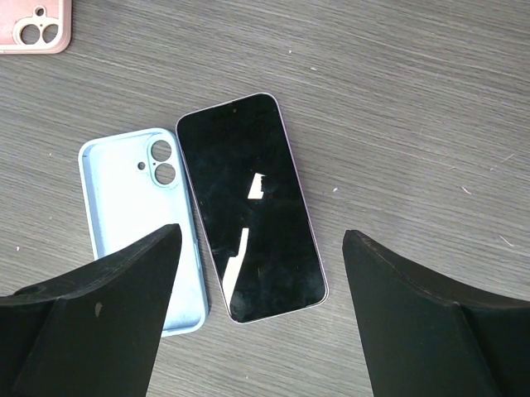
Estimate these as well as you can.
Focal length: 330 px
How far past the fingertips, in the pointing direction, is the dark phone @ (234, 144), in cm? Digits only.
9.8
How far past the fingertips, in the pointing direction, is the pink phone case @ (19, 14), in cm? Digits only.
18.2
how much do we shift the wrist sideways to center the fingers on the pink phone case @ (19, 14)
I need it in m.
left 0.186
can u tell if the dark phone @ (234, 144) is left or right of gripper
left
